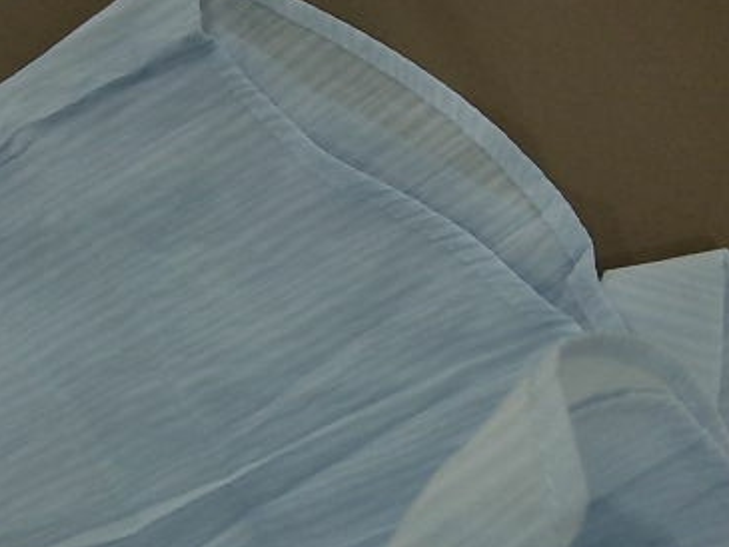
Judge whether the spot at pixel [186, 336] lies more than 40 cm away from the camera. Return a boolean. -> false
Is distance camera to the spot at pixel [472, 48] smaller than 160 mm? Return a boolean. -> false
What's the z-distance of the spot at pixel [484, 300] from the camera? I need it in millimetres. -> 310 mm
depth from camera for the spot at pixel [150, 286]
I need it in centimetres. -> 32.3 cm
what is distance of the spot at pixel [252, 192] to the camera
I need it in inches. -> 12.3 in
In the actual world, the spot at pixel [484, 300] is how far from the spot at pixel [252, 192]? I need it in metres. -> 0.085 m
